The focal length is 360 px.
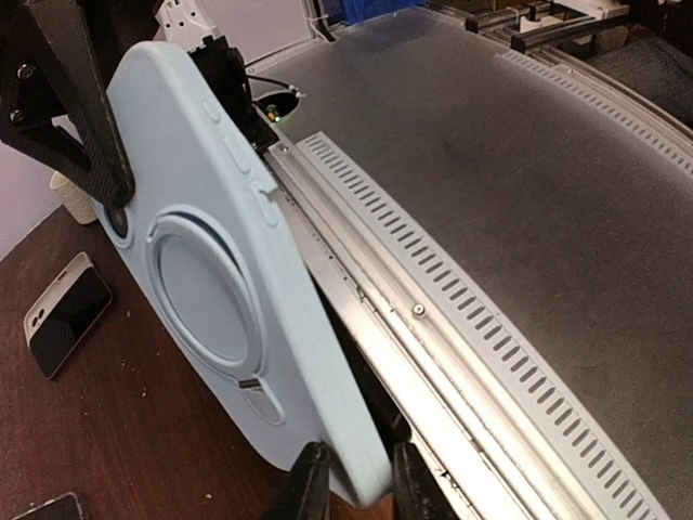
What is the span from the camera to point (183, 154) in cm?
8.1

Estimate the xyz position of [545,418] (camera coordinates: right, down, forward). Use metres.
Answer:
(0.139, 0.109, 0.230)

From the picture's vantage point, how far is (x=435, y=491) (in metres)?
0.07

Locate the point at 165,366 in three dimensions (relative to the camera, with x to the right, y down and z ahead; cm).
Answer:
(-18.5, 9.2, 31.2)

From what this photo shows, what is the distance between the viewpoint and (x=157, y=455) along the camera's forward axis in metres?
0.27

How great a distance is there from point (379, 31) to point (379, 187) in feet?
1.46

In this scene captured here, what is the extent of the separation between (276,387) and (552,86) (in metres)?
0.55

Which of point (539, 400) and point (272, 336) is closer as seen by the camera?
point (272, 336)

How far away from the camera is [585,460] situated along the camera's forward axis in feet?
0.67

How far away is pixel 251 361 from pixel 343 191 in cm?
30.9

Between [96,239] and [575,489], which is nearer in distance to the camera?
[575,489]

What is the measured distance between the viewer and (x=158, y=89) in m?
0.08

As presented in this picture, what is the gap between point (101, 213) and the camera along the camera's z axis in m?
0.12

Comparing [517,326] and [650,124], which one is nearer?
[517,326]

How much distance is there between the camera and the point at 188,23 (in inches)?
13.21

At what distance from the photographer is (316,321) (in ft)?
0.28

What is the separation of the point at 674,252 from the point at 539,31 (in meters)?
0.46

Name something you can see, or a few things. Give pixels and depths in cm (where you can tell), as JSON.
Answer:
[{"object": "dark strip", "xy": [363, 362]}, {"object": "case", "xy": [218, 271], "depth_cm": 8.9}]
